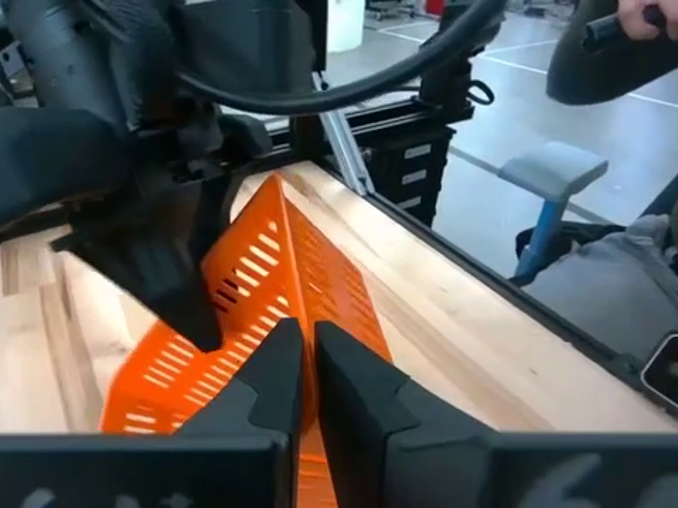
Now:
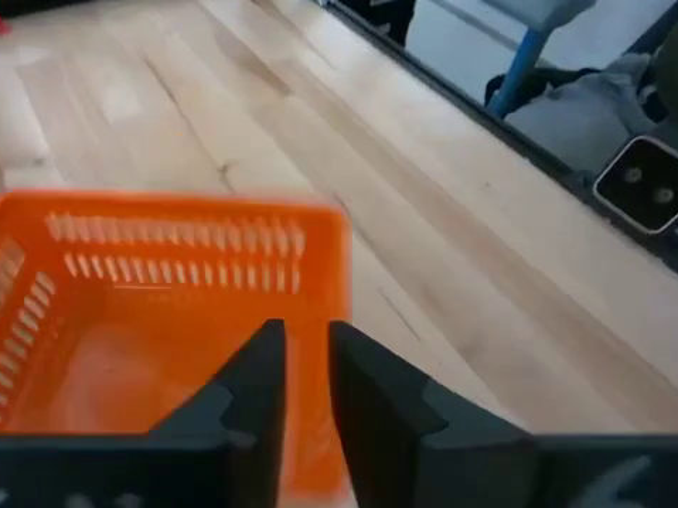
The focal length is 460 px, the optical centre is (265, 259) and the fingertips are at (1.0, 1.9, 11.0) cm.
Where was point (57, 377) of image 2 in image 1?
out of view
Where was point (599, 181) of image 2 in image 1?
[645, 372]
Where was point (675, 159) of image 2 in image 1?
out of view
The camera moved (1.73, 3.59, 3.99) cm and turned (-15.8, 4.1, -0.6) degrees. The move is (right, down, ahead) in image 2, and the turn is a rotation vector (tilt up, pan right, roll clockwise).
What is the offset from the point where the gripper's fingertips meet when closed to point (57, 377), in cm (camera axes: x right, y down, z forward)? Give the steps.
Same point in image 1: out of view, so can't triangulate
Estimated depth: about 20.9 cm
Right of the camera: about -9.6 cm
Down from the camera: about 5.4 cm
From the fingertips = (right, down, depth) - fingertips = (-9.6, 5.4, 20.9) - (1.0, 1.9, 11.0) = (-10.6, 3.5, 9.9) cm
Between the fingers? no
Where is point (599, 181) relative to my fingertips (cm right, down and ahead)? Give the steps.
Same point in image 1: (645, 372)
Lens distortion: small
With the camera's turn undone = (645, 372) rotated by (15.8, -4.1, 0.6) degrees = (583, 244)
Disparity in y = 244 - 181 = 63 px
Pixels from centre = 244 - 259 = -15 px
Depth = (focal length * move down - pixels from centre * move ahead) / disparity = (460 * 3.59 - (-15) * 3.99) / 63 = (1651.4 - (-59.85)) / 63 = 1711.25 / 63 = 27.2 cm
Right of the camera: about 20.0 cm
Down from the camera: about -4.7 cm
From the fingertips = (right, down, depth) - fingertips = (20.0, -4.7, 27.2) - (1.0, 1.9, 11.0) = (19.0, -6.6, 16.2) cm
Between the fingers? no
